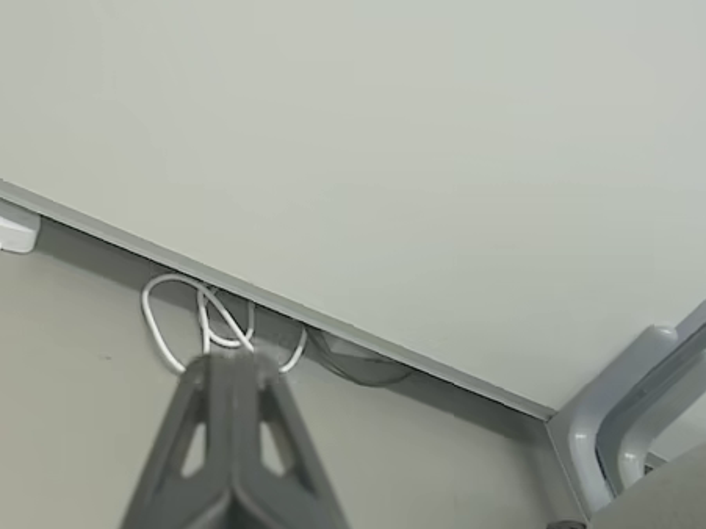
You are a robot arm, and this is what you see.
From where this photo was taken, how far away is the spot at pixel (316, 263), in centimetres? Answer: 80.8 centimetres
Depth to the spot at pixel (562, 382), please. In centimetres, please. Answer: 92.6 centimetres
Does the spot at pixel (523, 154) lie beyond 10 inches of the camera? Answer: yes
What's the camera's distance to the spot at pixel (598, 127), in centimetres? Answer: 73.8 centimetres
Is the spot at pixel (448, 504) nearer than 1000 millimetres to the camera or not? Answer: yes
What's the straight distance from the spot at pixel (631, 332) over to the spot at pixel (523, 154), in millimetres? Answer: 269 millimetres
